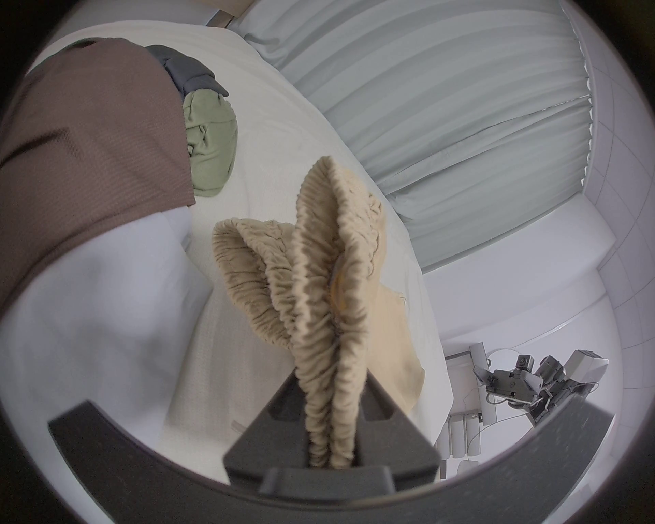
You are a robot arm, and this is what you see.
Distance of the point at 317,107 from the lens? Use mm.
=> About 815 millimeters from the camera.
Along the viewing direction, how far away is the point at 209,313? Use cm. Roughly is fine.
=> Roughly 12 centimeters.
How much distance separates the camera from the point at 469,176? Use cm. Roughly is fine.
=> The depth is 106 centimeters.
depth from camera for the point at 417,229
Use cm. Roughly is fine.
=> That's 156 centimeters.
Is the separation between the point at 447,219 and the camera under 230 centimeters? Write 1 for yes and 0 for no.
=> 1
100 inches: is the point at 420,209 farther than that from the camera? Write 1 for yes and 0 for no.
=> 0
